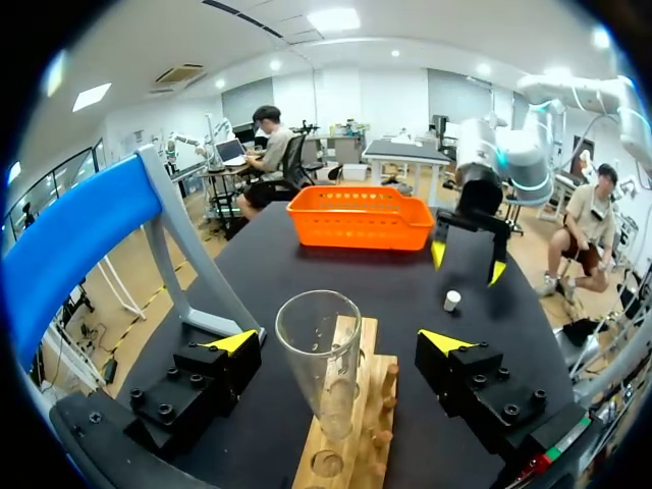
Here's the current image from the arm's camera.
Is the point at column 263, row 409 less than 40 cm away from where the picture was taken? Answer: Yes.
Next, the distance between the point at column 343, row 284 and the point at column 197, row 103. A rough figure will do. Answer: ~609 cm.
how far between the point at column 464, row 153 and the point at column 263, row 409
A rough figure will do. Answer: ~52 cm.
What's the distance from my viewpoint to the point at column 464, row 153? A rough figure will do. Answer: ~33 cm.
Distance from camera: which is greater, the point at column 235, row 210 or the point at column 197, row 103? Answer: The point at column 197, row 103.
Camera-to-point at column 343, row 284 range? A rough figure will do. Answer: ~36 cm.
